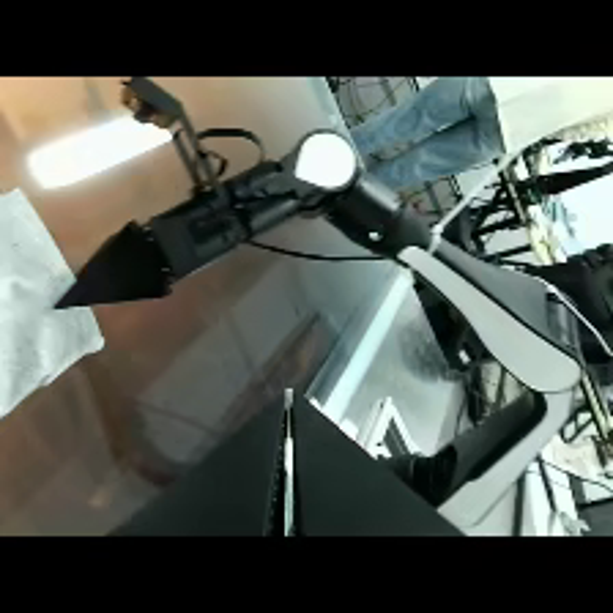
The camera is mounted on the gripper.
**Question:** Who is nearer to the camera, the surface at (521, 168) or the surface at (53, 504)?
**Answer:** surface at (53, 504)

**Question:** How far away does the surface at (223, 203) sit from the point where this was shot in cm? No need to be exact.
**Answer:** 53

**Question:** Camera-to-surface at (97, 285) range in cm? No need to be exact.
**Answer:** 53

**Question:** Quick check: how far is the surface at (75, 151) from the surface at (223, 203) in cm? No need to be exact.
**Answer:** 17

